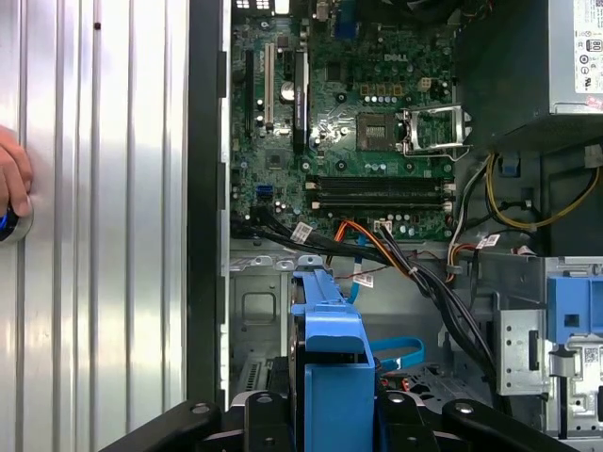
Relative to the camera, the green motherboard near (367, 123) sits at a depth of 40.6 centimeters.
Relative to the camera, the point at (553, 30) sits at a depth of 27.3 centimeters.
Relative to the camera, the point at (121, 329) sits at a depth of 41.0 centimeters.
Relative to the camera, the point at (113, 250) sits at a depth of 41.2 centimeters.
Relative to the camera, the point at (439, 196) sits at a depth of 40.2 centimeters.
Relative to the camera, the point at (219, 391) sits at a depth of 24.7 centimeters.
